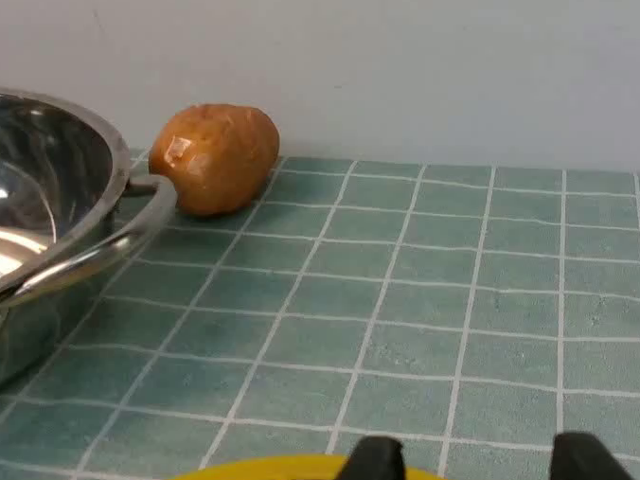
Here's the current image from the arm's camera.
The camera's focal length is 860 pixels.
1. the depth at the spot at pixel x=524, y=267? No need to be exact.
The depth is 45 cm.
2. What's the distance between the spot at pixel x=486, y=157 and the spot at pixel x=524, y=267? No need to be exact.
Around 12 cm.
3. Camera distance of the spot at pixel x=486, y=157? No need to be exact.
Maybe 55 cm.
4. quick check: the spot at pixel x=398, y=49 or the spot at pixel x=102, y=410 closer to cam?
The spot at pixel x=102, y=410 is closer.
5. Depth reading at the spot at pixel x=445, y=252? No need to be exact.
I'd say 47 cm.
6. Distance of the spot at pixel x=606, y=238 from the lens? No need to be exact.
Somewhere near 46 cm.
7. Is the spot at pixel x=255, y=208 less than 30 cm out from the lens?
nope
